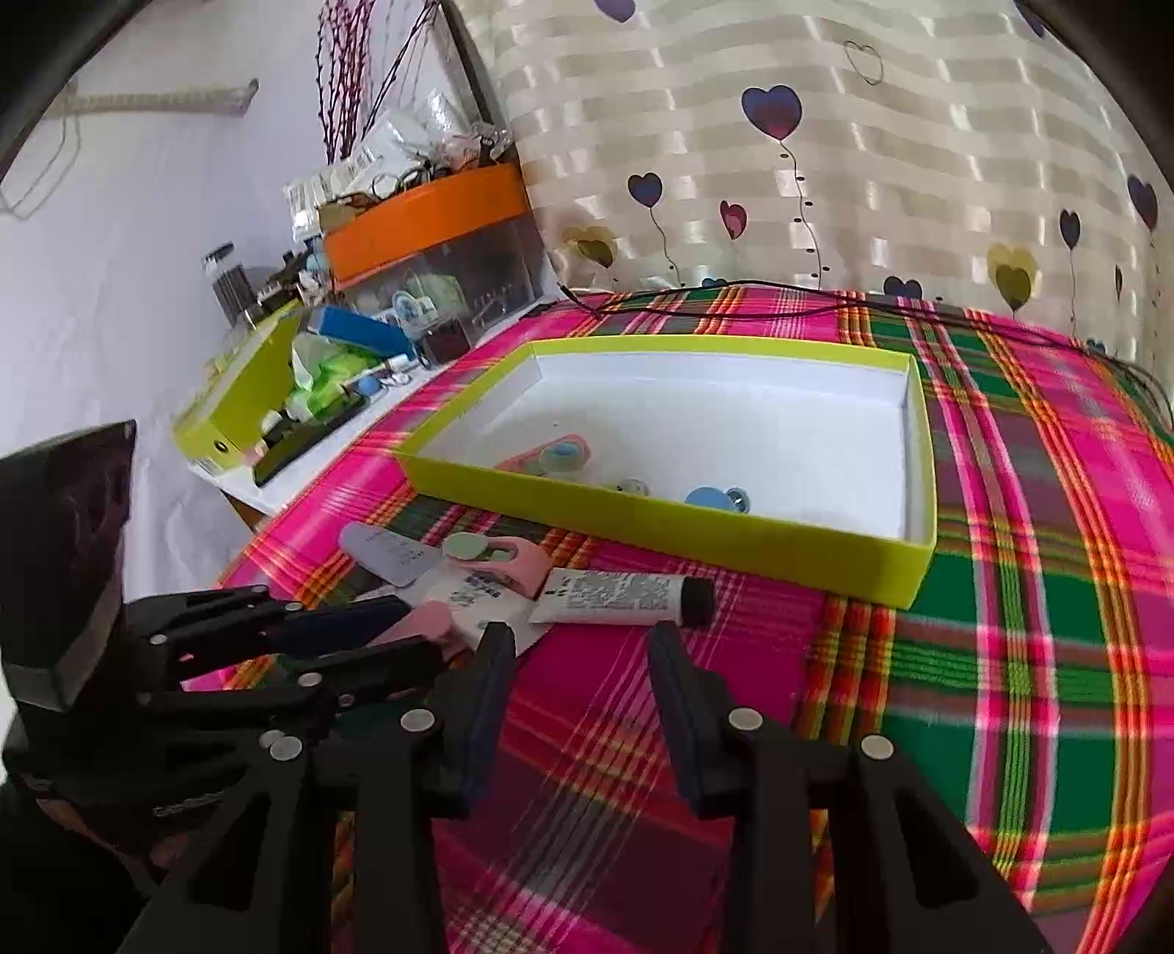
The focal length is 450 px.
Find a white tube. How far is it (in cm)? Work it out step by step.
Position in the image: (624, 596)
Opposite edges: (622, 625), (624, 573)
Apparent size = √((624 − 622)² + (625 − 573)²) = 52 px
True size ≈ 2.0 cm
Depth = focal length × true size ÷ apparent size = 450 × 2.0 ÷ 52 = 17.3 cm
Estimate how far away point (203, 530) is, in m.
0.756
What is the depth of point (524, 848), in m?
0.113
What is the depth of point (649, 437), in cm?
25.6
